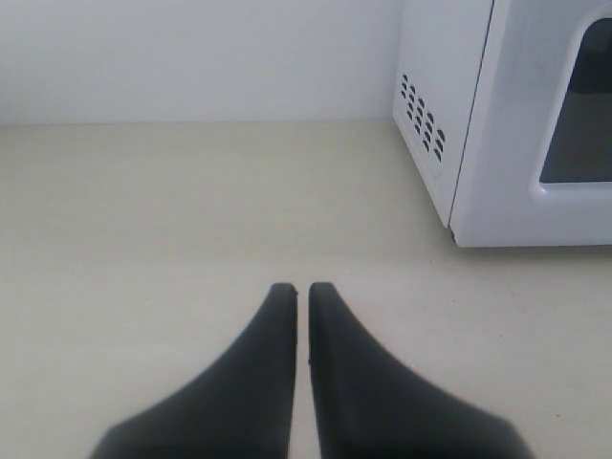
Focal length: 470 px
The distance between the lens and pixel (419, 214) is 476 millimetres.
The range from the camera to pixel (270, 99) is 652 millimetres.
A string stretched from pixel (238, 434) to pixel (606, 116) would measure 367 millimetres.
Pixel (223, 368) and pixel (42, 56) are 669 millimetres apart.
